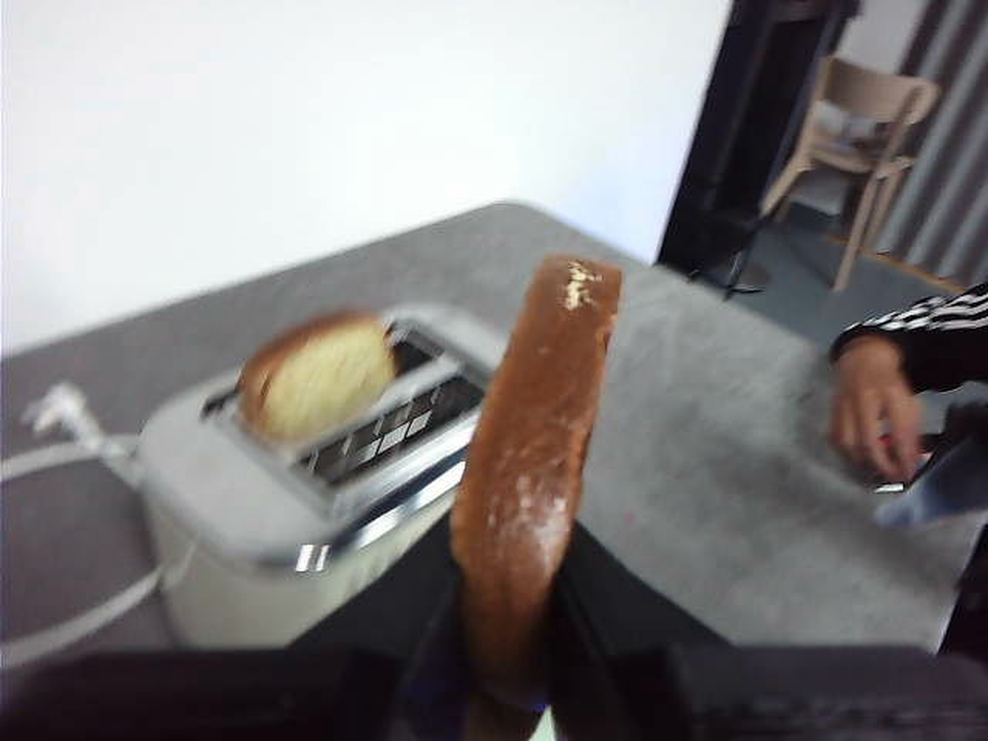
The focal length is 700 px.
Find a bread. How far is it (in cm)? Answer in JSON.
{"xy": [324, 371], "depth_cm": 42.0}
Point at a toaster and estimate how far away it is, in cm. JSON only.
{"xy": [275, 531], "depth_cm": 35.0}
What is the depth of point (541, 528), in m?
0.092
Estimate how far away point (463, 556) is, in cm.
9.4
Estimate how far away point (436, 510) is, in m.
0.393
